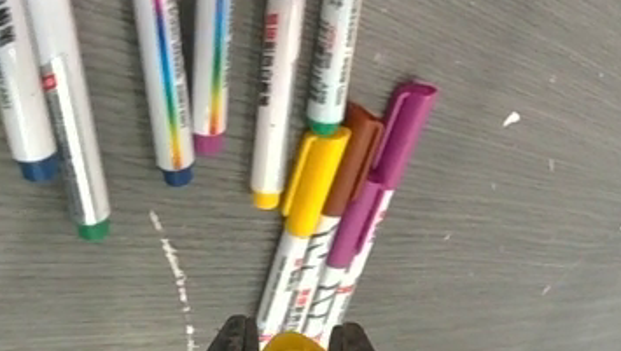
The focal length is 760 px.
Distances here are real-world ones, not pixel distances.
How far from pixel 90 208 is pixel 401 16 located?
124mm

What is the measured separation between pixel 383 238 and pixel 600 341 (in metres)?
0.401

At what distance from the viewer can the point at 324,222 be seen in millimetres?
278

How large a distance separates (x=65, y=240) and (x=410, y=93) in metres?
0.131

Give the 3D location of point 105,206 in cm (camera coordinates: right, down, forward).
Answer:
(-5.6, 0.9, 20.6)

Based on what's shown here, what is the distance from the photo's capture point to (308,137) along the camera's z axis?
0.834 feet

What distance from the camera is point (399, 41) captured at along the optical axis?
0.877 ft

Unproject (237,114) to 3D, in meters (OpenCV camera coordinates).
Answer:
(-0.023, -0.018, 0.235)

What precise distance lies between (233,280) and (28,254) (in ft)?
0.276

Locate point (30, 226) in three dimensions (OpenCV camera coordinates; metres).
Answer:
(-0.077, 0.014, 0.205)

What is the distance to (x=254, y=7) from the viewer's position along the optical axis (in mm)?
219

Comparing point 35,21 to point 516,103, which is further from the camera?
point 516,103

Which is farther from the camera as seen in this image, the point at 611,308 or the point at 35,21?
the point at 611,308

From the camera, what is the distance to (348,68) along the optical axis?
239 millimetres

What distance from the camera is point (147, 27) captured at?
7.43 inches

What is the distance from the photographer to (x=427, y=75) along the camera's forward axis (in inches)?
11.37

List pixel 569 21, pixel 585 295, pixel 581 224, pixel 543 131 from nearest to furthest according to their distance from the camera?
1. pixel 569 21
2. pixel 543 131
3. pixel 581 224
4. pixel 585 295

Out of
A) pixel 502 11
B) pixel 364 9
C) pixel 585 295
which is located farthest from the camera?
pixel 585 295

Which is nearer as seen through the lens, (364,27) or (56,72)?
(56,72)

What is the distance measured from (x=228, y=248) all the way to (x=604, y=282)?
1.283 feet

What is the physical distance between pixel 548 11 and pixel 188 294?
187mm

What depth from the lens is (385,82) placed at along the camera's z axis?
274 mm

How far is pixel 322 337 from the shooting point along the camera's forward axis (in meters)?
0.322
